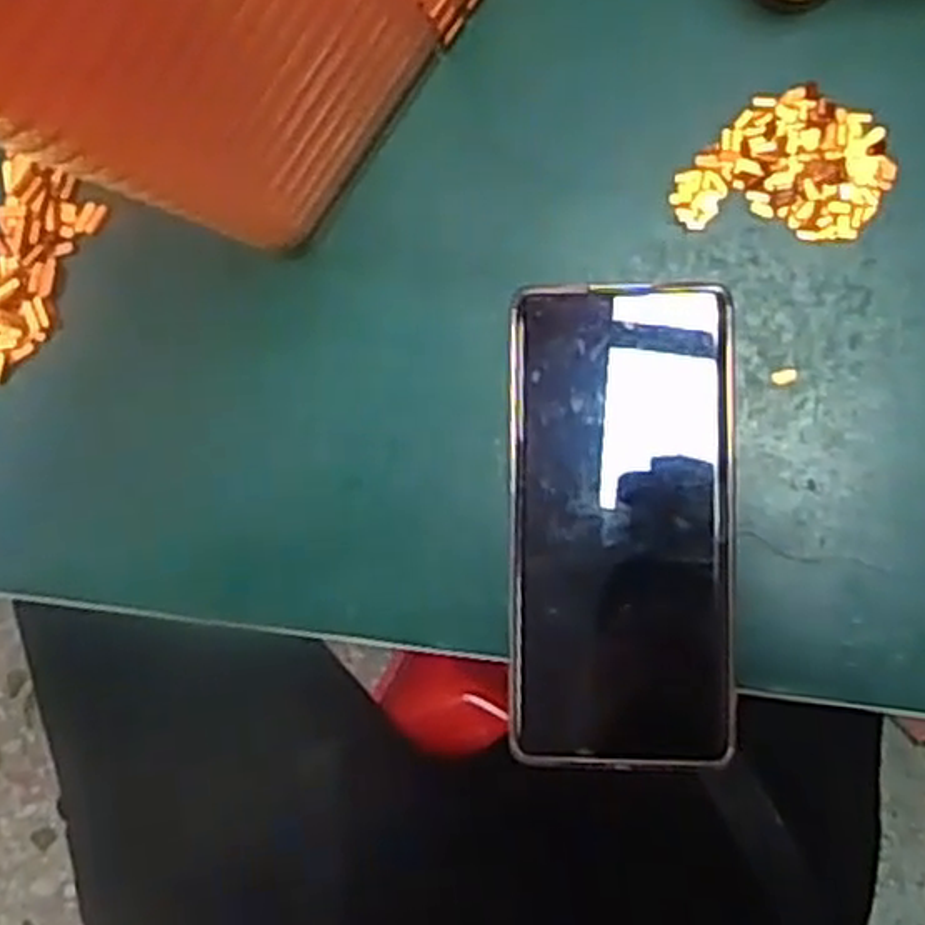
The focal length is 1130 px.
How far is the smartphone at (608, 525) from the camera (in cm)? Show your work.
Opposite edges: (622, 286), (622, 765)
Real span across the view: about 16.4 cm
Apparent span = 765 - 286 = 479 px
Depth = focal length * real span / apparent span = 1130 * 16.4 / 479 = 38.7 cm
